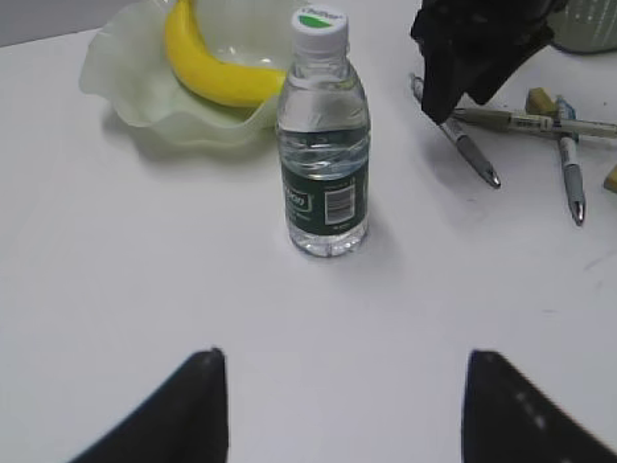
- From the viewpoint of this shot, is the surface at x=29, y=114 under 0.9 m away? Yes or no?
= yes
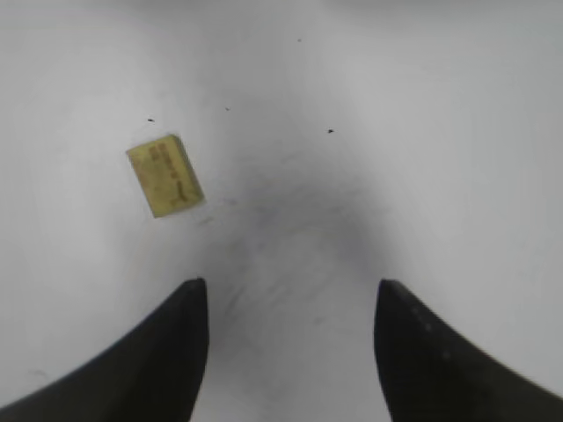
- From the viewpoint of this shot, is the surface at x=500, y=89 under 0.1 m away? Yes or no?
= no
